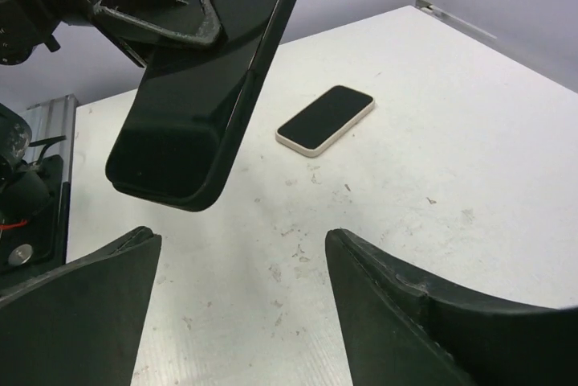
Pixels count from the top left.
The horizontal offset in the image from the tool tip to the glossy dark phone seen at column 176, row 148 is 3.1 cm left.
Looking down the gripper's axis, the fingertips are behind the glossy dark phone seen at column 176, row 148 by 3.9 cm.
